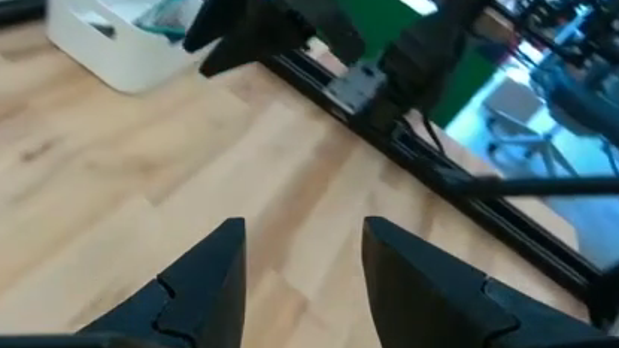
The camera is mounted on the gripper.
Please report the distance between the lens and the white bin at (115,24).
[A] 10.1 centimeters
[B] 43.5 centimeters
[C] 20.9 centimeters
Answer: B
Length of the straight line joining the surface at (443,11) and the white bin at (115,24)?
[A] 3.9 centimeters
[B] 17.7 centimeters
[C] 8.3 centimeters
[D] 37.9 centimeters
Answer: D
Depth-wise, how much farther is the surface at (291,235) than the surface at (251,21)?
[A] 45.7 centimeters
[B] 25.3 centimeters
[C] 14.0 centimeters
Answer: C
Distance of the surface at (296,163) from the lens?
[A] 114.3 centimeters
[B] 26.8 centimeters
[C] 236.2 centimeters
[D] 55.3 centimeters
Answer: D
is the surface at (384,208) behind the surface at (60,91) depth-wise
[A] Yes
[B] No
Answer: A
